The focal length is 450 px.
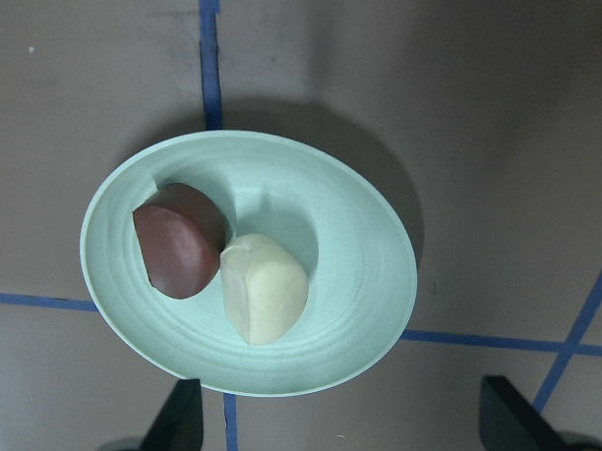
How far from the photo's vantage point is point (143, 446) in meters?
0.113

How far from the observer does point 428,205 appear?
0.858 ft

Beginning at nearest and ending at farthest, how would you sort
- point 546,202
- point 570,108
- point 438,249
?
point 570,108 → point 546,202 → point 438,249

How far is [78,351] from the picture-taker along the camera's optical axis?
1.169 ft

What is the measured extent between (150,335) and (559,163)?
275 millimetres

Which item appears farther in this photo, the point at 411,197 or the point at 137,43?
the point at 411,197

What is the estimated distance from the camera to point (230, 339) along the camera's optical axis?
32.6 cm

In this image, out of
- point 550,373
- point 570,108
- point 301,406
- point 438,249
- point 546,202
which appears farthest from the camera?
point 301,406

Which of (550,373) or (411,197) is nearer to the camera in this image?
(411,197)

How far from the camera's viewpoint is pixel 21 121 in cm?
25.4

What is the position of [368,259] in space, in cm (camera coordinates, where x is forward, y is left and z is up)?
(27.7, -4.1, -2.1)

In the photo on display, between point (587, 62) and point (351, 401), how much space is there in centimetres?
28.1

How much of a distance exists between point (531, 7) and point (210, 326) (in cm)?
26.7

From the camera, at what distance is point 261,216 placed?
0.889 ft

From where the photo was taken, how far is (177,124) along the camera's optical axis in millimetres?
247

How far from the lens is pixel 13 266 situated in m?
0.314

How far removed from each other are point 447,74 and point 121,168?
0.557 ft

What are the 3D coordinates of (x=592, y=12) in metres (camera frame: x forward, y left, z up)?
(0.202, -0.131, 0.096)

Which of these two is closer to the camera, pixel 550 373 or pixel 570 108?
pixel 570 108

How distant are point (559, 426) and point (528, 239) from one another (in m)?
0.191

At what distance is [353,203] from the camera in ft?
0.837

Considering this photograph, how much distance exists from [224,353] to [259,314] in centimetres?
9.8

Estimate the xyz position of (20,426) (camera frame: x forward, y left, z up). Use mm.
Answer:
(420, 259, -186)
